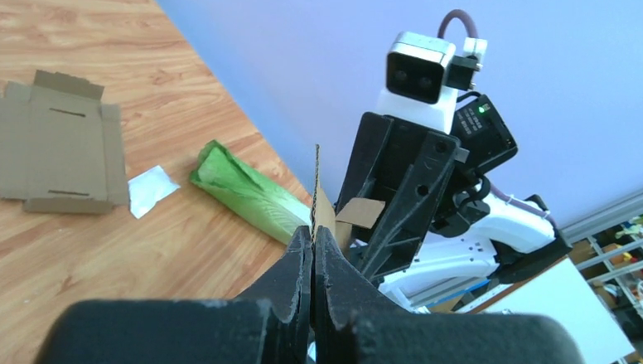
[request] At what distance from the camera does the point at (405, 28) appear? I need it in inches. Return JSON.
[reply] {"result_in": 27.2}
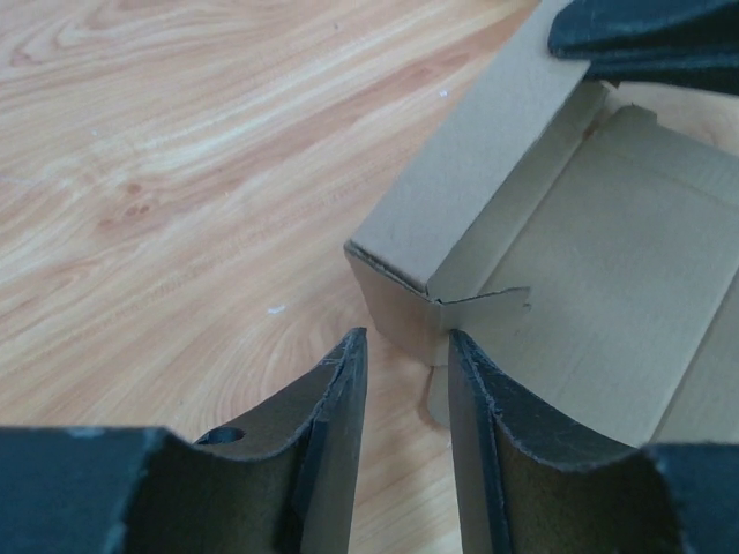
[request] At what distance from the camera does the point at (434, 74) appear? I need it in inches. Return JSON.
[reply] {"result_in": 9.3}
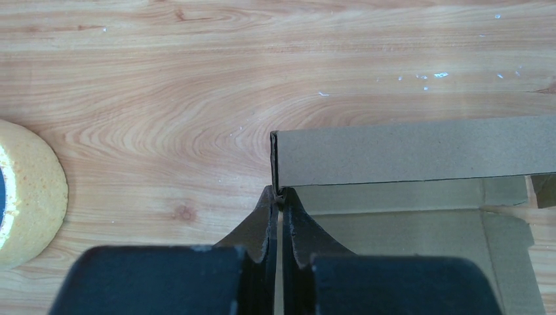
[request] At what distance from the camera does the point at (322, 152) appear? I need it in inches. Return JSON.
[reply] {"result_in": 4.2}
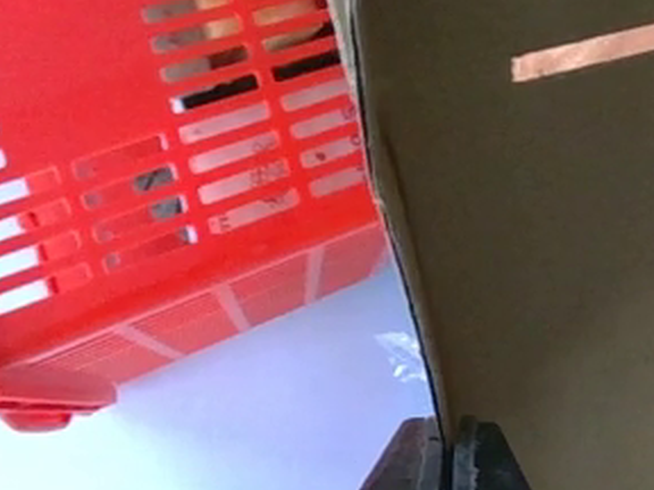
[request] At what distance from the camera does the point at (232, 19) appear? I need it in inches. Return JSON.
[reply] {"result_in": 19.0}
